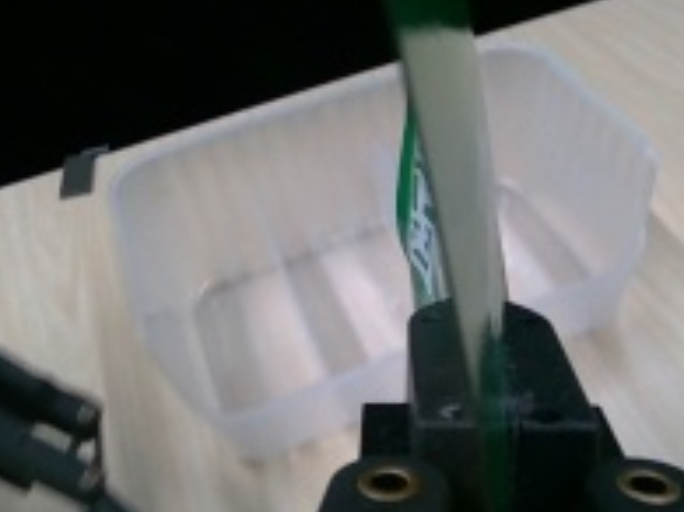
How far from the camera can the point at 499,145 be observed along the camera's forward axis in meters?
0.457

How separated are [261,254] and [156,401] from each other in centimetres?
10.2

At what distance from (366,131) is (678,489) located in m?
0.368

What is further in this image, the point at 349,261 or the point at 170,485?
the point at 349,261

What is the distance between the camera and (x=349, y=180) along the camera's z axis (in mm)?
436

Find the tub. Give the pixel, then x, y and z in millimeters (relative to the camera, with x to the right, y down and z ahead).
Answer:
(356, 268), at (9, 7, 442)

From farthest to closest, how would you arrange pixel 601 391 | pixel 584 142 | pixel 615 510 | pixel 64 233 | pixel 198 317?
1. pixel 64 233
2. pixel 198 317
3. pixel 584 142
4. pixel 601 391
5. pixel 615 510

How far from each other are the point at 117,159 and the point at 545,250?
12.09 inches

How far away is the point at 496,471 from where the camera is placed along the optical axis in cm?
7.2

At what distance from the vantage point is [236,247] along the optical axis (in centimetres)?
43.7

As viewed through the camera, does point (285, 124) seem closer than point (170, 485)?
No

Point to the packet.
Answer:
(447, 106)

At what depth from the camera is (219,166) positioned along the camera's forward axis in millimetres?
405

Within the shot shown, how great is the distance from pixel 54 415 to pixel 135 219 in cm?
14.9

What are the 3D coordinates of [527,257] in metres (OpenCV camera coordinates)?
(0.106, 0.001, 0.429)

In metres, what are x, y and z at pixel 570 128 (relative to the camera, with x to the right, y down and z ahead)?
(0.120, -0.067, 0.398)

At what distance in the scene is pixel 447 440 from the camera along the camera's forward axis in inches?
2.95

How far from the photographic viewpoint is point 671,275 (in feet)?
1.327

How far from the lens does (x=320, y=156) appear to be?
42.1cm
